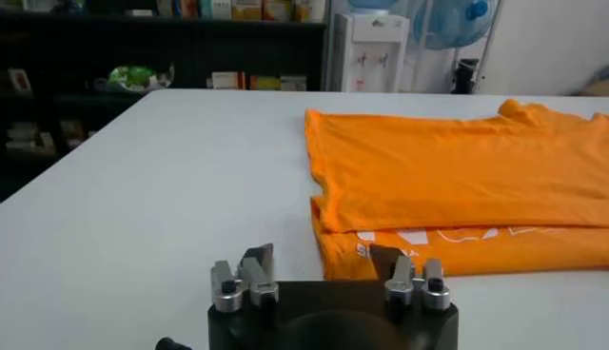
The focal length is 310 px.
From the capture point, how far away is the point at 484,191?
1.051 feet

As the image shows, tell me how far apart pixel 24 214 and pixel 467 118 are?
58.1cm

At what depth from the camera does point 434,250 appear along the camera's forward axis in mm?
244

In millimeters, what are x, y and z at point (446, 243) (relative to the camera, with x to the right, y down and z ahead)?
(113, 53, 252)

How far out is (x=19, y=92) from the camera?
1.64 m

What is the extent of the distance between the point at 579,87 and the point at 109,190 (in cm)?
271.3

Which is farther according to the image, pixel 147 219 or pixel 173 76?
pixel 173 76

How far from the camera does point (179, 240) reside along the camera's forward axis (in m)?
0.25

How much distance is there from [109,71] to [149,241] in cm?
188.7

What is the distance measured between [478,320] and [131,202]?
0.30 meters

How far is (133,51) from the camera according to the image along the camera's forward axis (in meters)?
1.70

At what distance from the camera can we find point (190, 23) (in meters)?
1.49

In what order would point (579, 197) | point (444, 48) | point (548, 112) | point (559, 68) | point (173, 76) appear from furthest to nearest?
point (559, 68)
point (173, 76)
point (444, 48)
point (548, 112)
point (579, 197)

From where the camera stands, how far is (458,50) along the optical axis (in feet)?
5.99

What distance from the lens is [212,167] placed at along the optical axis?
1.156ft

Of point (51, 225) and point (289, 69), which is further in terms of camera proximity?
point (289, 69)

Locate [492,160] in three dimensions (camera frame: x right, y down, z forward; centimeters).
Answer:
(22.9, -2.2, 38.4)

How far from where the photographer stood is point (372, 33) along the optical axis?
1.41 m

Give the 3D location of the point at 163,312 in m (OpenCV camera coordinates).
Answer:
(-0.090, 0.084, 0.194)

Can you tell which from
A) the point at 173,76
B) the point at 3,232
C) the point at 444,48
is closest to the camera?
the point at 3,232

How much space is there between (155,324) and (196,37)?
179.7 cm

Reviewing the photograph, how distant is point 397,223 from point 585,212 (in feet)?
0.62

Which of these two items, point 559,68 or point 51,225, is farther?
point 559,68
